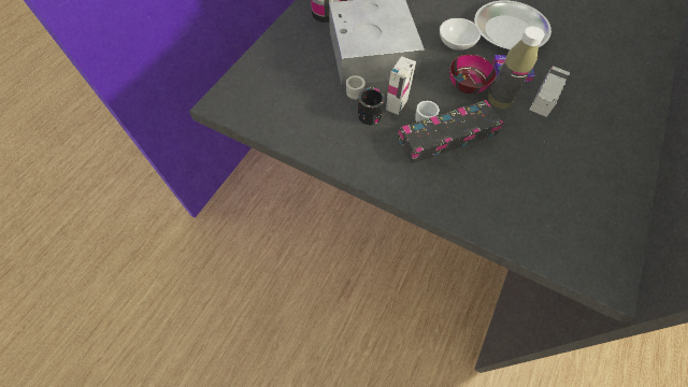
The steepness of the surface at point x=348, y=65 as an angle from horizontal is 90°.
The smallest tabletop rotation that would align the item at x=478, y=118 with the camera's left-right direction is 22°.
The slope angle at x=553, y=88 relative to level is 0°.
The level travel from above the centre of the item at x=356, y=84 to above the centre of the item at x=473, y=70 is 0.222 m.
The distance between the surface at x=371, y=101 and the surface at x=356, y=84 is 0.060 m.
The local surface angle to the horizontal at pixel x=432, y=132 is 0°.
